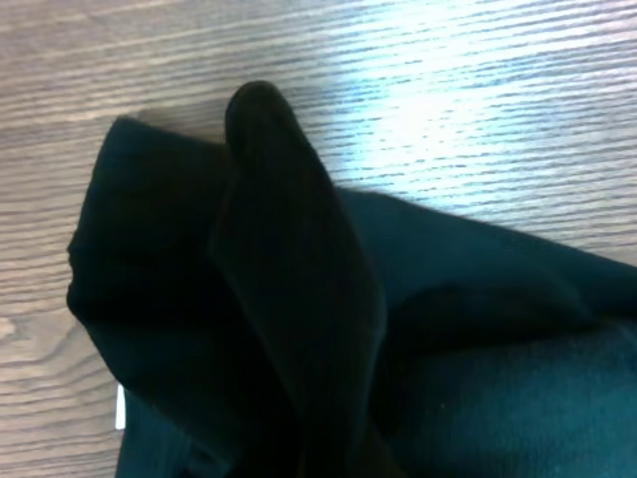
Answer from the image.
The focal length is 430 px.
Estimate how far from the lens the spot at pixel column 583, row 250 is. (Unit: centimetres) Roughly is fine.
~20 centimetres
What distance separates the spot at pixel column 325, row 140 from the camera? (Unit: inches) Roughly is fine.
~8 inches
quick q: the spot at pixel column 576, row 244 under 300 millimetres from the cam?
yes
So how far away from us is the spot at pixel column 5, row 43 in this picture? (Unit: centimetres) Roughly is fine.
~19 centimetres
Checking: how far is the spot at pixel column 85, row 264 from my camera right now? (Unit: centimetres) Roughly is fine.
~20 centimetres
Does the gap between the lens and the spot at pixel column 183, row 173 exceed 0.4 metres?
no
